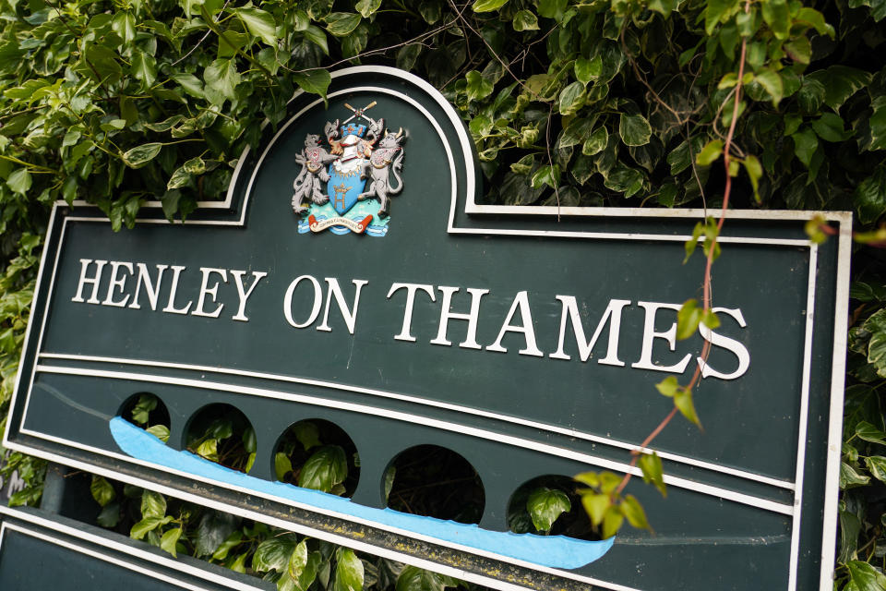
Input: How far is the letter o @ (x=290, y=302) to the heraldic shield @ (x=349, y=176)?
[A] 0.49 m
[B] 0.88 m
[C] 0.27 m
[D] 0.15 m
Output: [C]
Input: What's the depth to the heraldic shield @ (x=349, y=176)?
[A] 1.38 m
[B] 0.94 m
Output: [A]
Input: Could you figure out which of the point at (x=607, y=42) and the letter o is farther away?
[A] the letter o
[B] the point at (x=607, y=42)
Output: [A]
